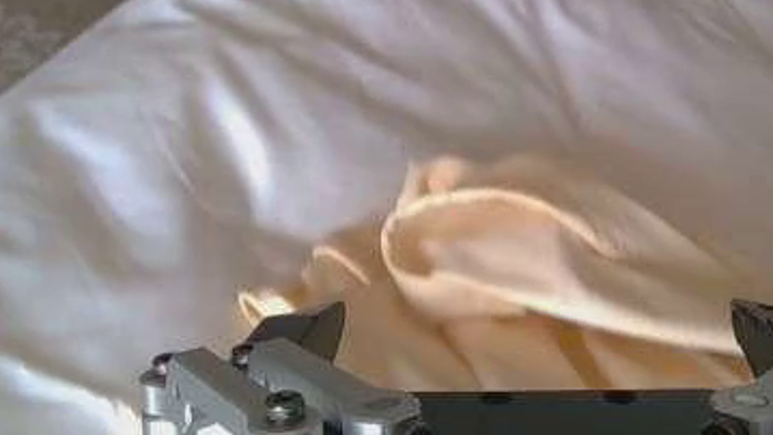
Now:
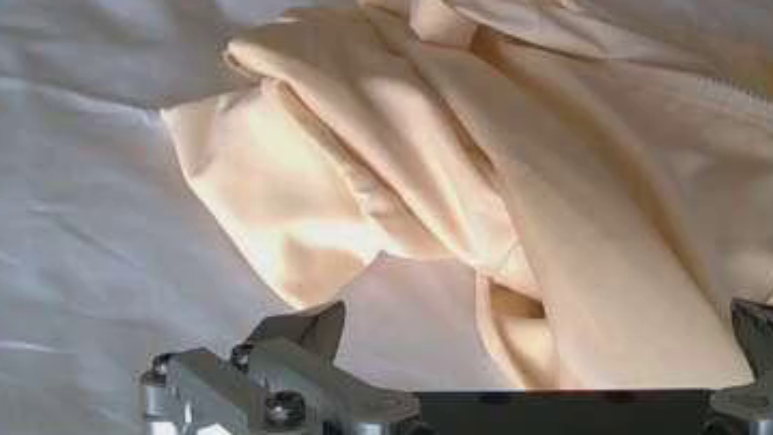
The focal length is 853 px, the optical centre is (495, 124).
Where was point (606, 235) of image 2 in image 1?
out of view
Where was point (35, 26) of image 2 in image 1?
[2, 223]
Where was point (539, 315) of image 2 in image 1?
out of view
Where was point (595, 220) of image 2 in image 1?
out of view
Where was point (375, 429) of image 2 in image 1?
moved
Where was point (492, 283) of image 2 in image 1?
out of view
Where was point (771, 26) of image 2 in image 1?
out of view
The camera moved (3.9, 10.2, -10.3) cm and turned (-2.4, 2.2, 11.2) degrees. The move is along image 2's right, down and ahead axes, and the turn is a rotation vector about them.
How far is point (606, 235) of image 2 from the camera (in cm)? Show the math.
Match in image 1: out of view, so can't triangulate
Depth by eye: about 29.9 cm
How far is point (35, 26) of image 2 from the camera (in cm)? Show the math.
Match in image 1: (2, 223)
Lens distortion: small
Corrected for the turn = (2, 223) rotated by (2.4, -2.2, -11.2) degrees = (-13, 287)
Disparity in y = 287 - 26 = 261 px
Pixels from centre = 287 - 124 = 163 px
Depth = (focal length * move down - pixels from centre * move ahead) / disparity = (853 * 10.2 - 163 * (-10.3)) / 261 = (8700.6 - (-1678.9)) / 261 = 10379.5 / 261 = 39.8 cm
